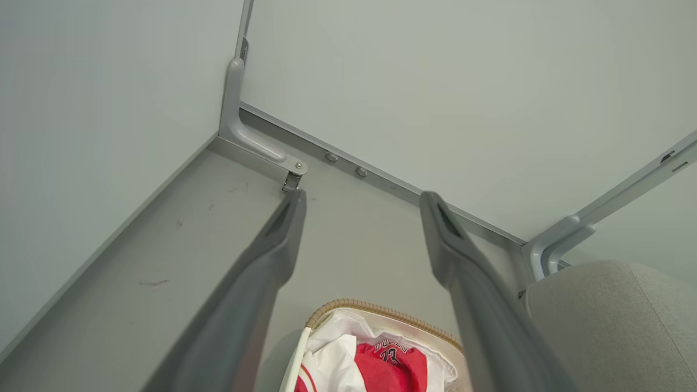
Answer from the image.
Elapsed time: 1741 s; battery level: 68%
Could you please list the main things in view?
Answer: Gripper fingers, clothes in a container, pale panels, metal brackets, grey upholstered object
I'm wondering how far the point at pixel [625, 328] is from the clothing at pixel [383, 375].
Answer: 41.4 centimetres
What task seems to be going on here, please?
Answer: Possibly handling laundry
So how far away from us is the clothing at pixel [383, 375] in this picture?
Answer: 40.3 centimetres
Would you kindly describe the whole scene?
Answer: Two grey gripper fingers point toward a plain grey floor bordered by pale panels with metal brackets. A light container with a tan rim holds red and white clothes at the bottom, and a rounded grey upholstered object sits at the right.
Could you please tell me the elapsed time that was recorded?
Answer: The recorded elapsed time is 1741 s.
